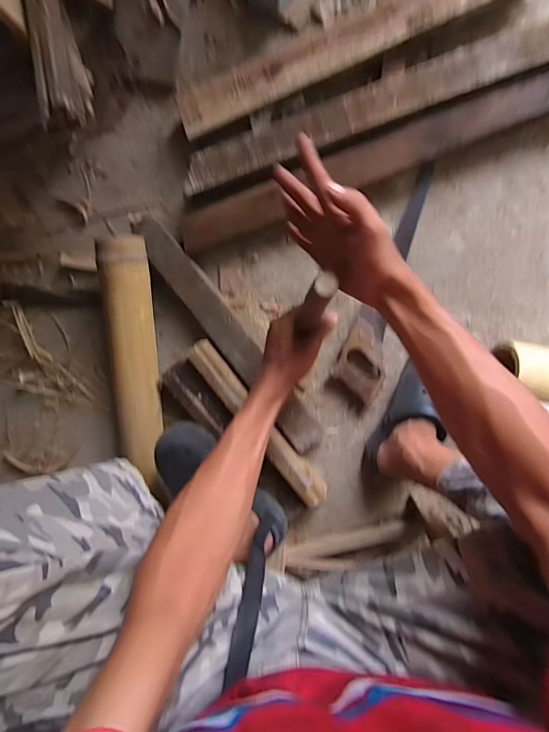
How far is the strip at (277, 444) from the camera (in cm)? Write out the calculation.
Opposite edges: (195, 344), (323, 502)
Real size ≈ 37.0 cm
Apparent size = √((323 − 195)² + (502 − 344)²) = 203 px
Focal length ≈ 390 px
Distance from the camera = focal length × real size / apparent size = 390 × 37.0 / 203 = 71.1 cm
